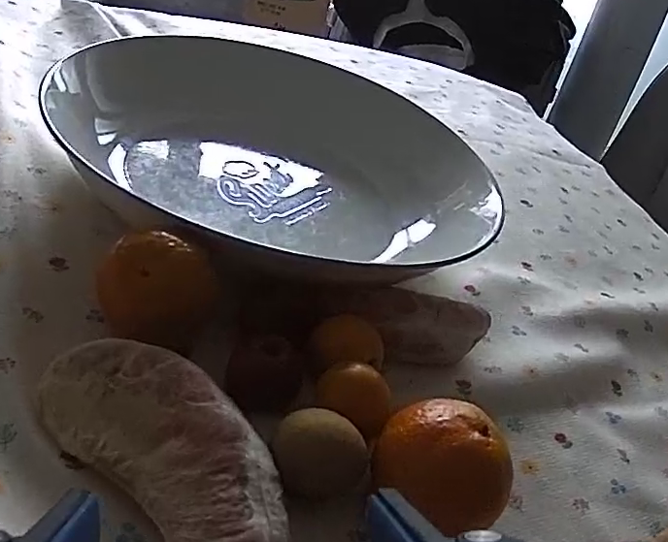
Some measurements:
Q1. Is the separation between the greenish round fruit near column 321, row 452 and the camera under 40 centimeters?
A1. Yes

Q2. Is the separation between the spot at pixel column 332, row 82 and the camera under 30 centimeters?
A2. No

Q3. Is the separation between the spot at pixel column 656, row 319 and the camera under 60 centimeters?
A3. Yes

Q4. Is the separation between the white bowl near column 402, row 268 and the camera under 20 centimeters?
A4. No

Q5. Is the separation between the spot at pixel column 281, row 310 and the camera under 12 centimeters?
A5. No

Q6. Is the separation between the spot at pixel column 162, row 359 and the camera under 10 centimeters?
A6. No

